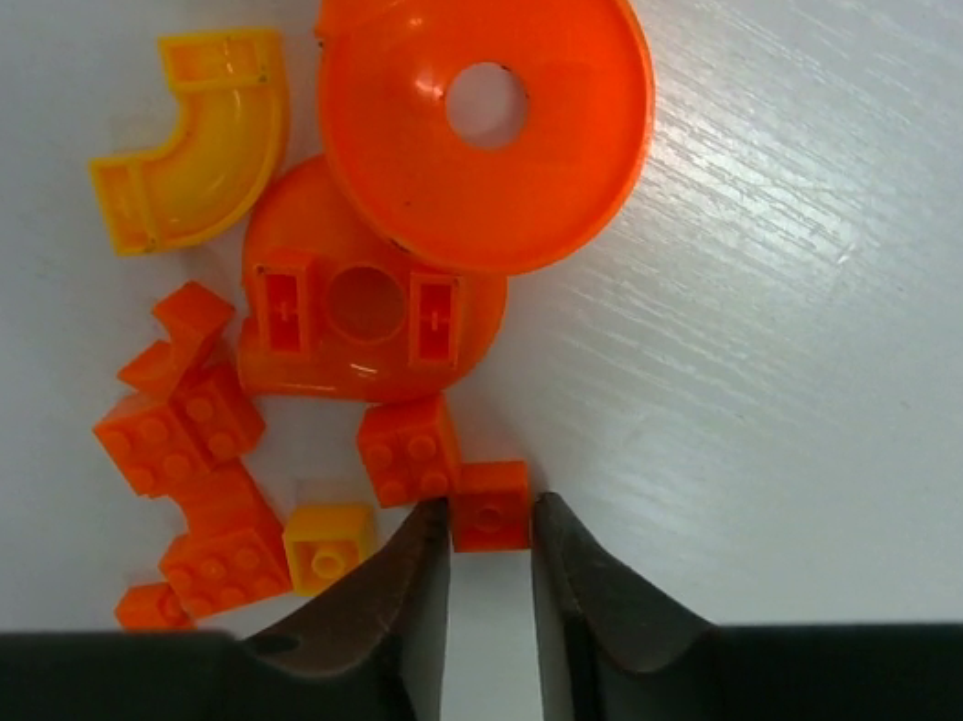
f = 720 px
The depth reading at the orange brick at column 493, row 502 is 6 in.
